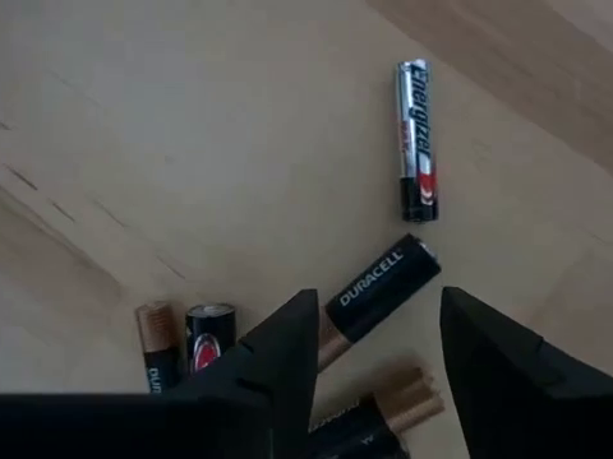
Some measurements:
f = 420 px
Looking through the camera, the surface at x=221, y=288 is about 5.1in away.
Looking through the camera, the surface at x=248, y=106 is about 4.8in away.
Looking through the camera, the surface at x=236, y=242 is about 5.0in away.
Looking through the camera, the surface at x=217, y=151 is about 4.9in away.
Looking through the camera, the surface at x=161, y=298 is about 5.2in away.
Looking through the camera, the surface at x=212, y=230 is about 5.0in away.
